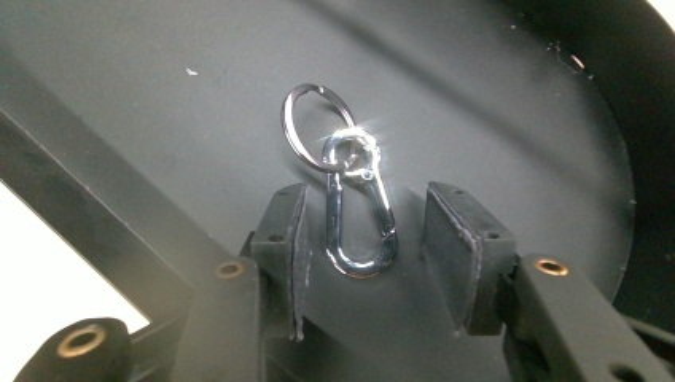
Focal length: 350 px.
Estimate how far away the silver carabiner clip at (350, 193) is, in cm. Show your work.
Real size ~ 7.0 cm
Opposite edges: (311, 84), (378, 272)
Apparent size = sqrt((378 - 311)**2 + (272 - 84)**2) = 200 px
Depth = focal length * real size / apparent size = 350 * 7.0 / 200 = 12.2 cm
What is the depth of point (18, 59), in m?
0.130
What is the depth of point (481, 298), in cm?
7.1
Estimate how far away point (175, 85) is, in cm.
12.6
